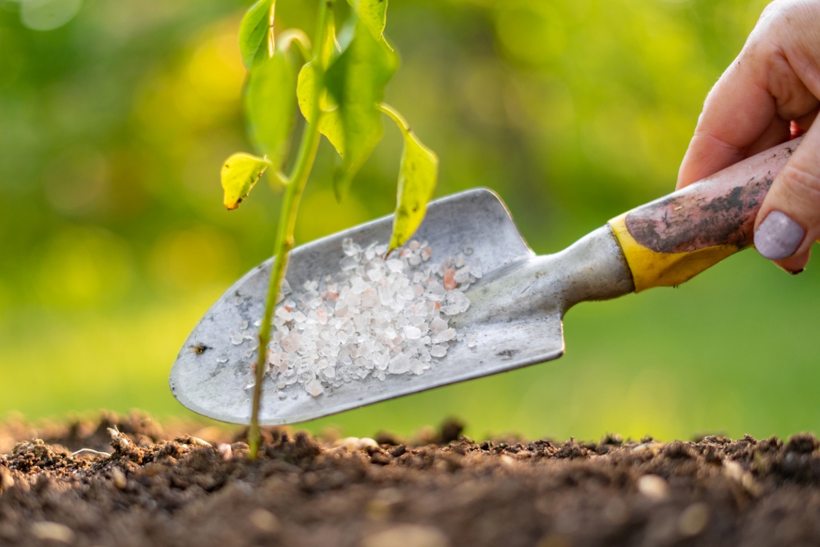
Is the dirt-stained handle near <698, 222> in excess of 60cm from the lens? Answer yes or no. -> no
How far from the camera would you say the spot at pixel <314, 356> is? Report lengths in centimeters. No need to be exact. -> About 31cm from the camera.
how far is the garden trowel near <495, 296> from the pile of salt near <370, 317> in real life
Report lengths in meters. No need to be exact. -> 0.05m
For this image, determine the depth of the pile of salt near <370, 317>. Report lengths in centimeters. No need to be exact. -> Looks like 32cm.
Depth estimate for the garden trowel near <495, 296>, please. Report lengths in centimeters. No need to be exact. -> I'd estimate 32cm.
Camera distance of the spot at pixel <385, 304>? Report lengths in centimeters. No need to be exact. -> That's 32cm.
